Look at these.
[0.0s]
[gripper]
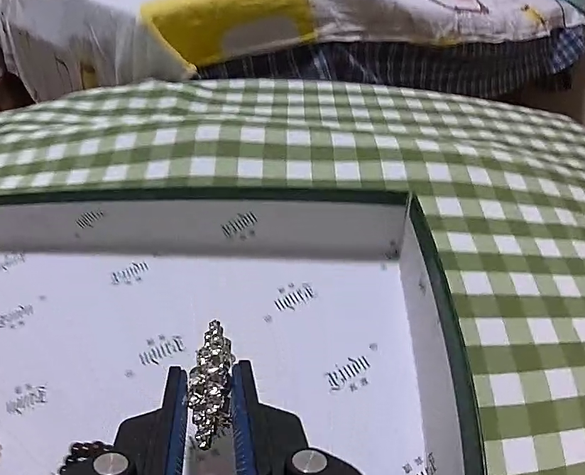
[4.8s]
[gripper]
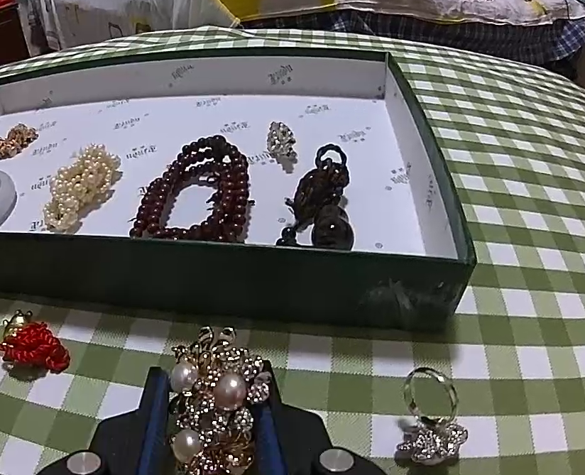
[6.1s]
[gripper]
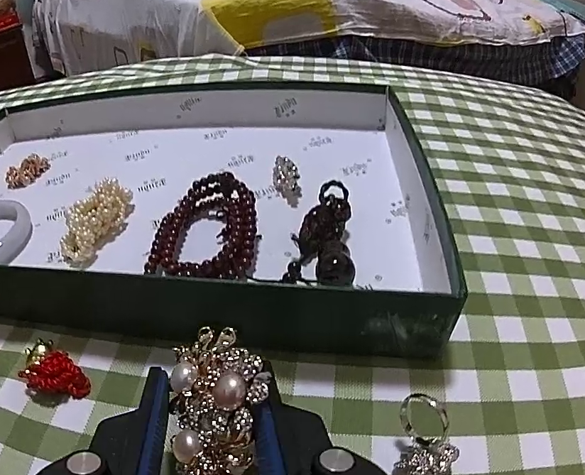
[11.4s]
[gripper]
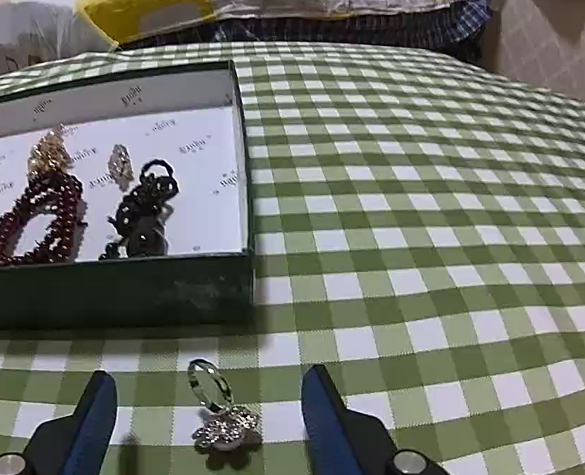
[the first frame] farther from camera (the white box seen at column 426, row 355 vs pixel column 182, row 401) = white box seen at column 426, row 355
